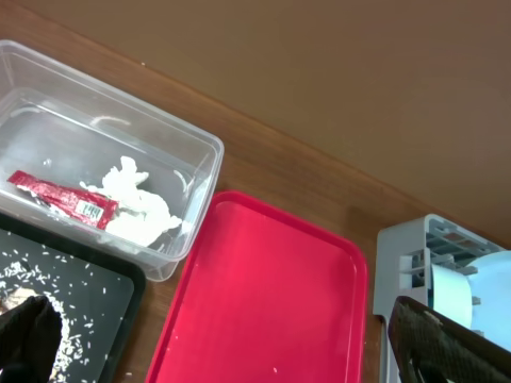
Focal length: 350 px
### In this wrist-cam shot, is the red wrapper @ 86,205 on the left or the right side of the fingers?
Left for the red wrapper @ 86,205.

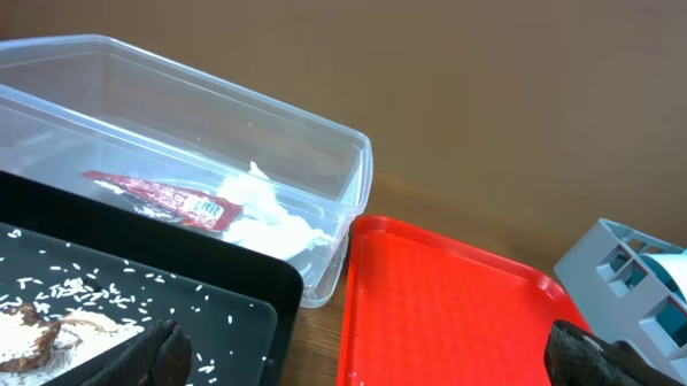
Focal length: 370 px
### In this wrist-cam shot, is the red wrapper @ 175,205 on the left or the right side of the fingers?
Left for the red wrapper @ 175,205.

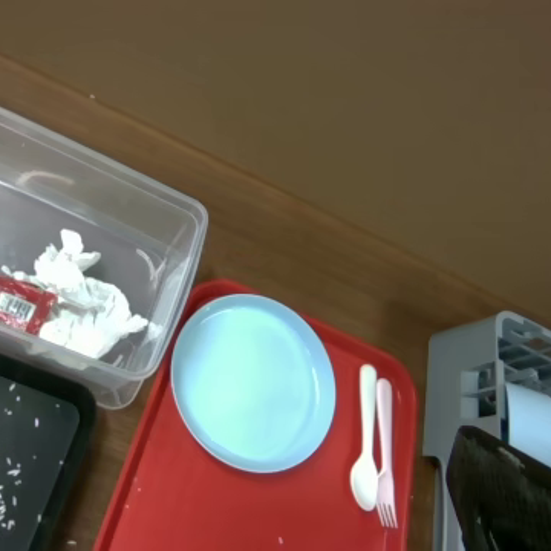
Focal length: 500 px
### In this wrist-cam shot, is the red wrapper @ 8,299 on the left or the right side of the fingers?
Left for the red wrapper @ 8,299.

